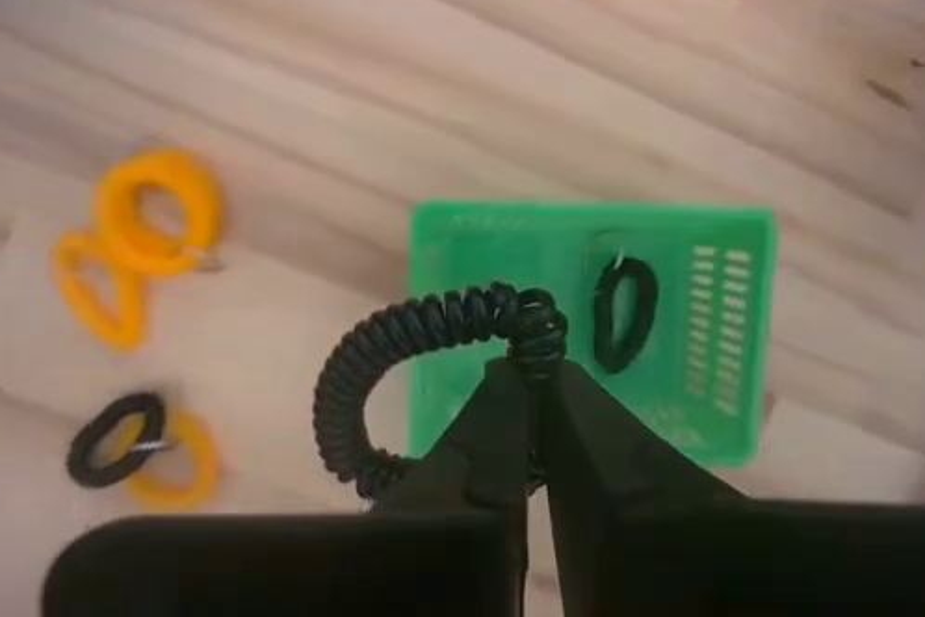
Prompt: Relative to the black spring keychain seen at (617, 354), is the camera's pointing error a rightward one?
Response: no

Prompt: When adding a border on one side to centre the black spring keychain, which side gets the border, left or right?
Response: right

